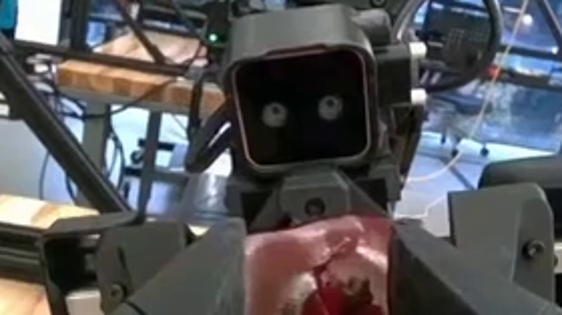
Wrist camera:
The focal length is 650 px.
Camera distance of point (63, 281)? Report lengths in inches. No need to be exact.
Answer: 9 in.
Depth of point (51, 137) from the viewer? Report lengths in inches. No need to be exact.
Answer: 21 in.
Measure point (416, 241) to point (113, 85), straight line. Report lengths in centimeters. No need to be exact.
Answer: 148 cm.
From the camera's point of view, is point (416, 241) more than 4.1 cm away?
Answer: Yes.
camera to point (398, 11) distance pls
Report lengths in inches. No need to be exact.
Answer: 11 in.
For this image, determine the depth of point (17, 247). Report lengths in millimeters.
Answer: 586 mm.
